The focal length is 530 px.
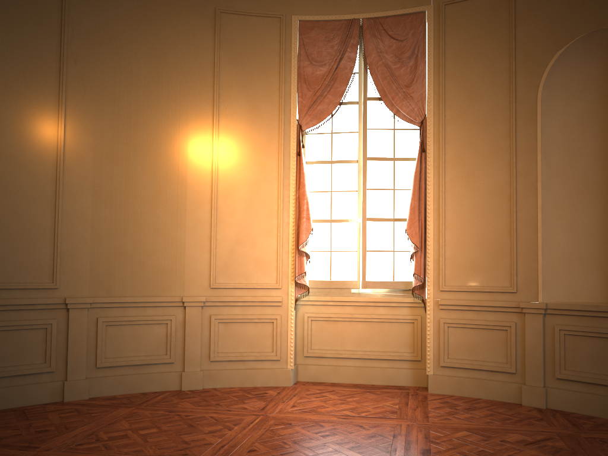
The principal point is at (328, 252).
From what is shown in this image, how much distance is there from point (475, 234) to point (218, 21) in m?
3.30

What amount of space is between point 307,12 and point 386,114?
133 cm

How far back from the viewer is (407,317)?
5.32 m

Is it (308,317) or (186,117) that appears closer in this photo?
(186,117)

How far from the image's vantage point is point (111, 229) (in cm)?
483

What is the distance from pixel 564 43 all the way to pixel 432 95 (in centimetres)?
121

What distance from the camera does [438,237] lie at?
16.6 feet

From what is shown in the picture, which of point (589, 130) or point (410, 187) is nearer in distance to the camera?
point (589, 130)

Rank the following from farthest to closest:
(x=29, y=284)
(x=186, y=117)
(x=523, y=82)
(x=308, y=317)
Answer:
(x=308, y=317)
(x=186, y=117)
(x=523, y=82)
(x=29, y=284)

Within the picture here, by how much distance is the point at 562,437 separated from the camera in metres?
3.65

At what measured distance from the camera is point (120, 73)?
4915mm

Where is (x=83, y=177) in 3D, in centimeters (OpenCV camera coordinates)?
(-219, -67, 471)

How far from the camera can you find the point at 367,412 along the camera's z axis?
424 cm

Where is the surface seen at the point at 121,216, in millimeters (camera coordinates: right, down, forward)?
(-1916, -332, 4877)

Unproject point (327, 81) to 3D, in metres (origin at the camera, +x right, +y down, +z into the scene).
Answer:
(-0.01, -1.72, 5.30)

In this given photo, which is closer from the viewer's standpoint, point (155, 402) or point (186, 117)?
point (155, 402)

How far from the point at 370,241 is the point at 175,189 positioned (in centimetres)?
198

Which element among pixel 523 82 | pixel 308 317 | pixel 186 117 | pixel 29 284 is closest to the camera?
pixel 29 284

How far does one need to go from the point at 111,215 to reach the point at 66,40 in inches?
61.8

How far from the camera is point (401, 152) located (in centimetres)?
539

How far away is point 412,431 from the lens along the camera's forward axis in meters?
3.75

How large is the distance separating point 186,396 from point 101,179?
212 cm

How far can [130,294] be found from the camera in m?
4.89
